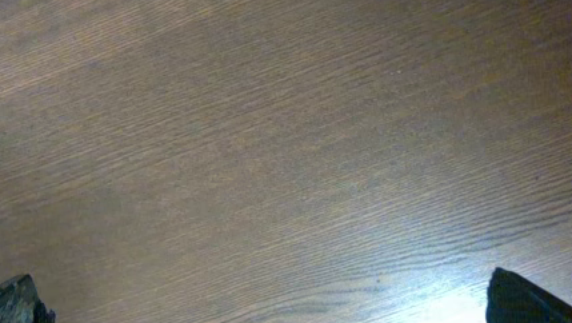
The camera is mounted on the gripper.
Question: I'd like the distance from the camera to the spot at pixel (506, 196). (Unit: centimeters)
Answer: Around 38.9 cm.

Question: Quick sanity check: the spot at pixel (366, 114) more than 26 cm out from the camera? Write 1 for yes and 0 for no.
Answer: 1

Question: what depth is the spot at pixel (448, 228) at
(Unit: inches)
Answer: Around 15.2 in.

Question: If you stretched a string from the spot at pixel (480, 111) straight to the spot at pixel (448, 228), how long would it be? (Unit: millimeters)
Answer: Around 105 mm.

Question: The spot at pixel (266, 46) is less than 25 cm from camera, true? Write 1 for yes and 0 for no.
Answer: 0

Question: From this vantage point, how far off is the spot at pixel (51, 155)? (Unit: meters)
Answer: Around 0.364 m.

